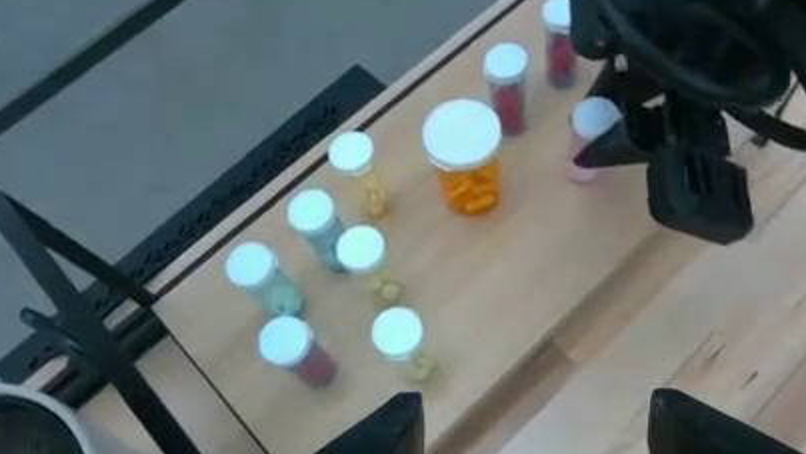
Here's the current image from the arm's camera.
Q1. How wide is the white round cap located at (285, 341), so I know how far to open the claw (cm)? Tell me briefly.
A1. 2.9 cm or so.

